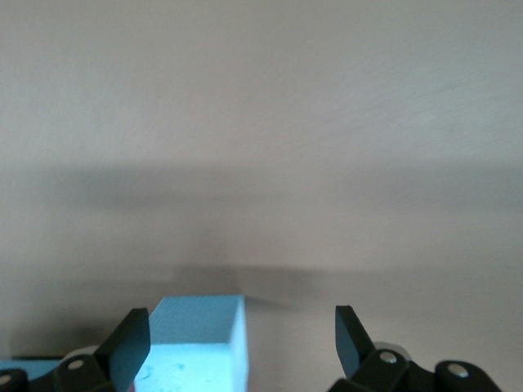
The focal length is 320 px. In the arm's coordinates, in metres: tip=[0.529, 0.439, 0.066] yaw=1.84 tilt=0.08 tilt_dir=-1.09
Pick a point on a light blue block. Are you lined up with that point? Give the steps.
Light blue block: at (199, 343)
Where the gripper would land: (254, 268)
Error right in the picture ≈ -0.024 m
Error up in the picture ≈ -0.020 m
Picture right, in the arm's axes = (cos(yaw), sin(yaw)) = (cos(1.84), sin(1.84)) = (-0.266, 0.964)
Picture up, in the arm's axes = (-sin(yaw), cos(yaw)) = (-0.964, -0.266)
Move = error right × picture right + error up × picture up = -0.024 × (-0.266, 0.964) + (-0.020) × (-0.964, -0.266) = (0.026, -0.018) m
Goal = tip + move = (0.529, 0.439) + (0.026, -0.018) = (0.555, 0.421) m
Length of the move = √(0.026² + (-0.018)²) = 0.032 m
Lined up (within 0.02 m)? 0.032 ≥ 0.02, so no
